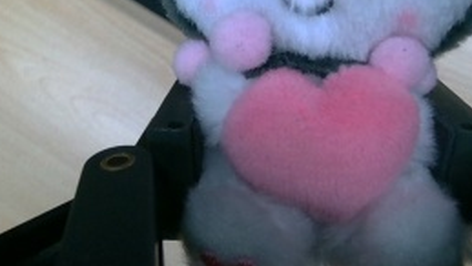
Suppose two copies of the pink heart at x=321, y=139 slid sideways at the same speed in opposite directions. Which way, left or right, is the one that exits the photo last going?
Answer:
left
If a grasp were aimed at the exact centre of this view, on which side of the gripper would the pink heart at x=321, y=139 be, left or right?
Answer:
right
